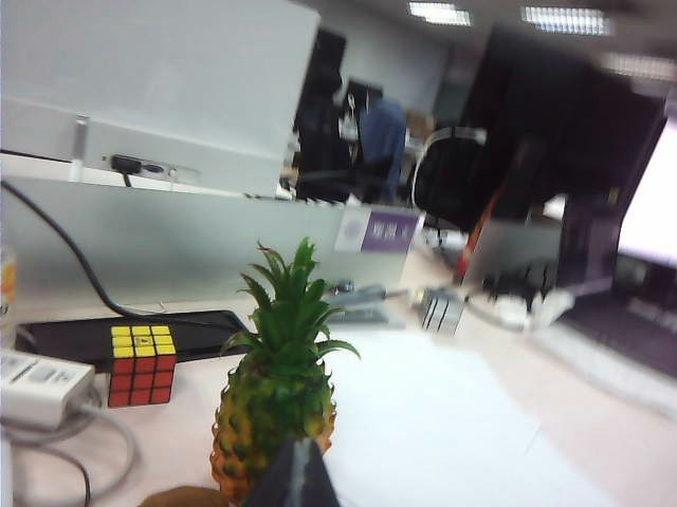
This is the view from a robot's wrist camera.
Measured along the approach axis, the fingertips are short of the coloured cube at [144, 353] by 11.7 in.
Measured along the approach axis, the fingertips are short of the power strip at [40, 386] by 9.4 in.
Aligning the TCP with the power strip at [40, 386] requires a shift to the left.
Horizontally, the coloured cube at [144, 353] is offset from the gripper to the left.
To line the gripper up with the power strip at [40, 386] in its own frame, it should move 10.1 in left and 8.6 in down.
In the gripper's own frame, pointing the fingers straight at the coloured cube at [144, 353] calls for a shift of 7.6 in left and 9.2 in down.
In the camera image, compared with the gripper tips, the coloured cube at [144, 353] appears higher.
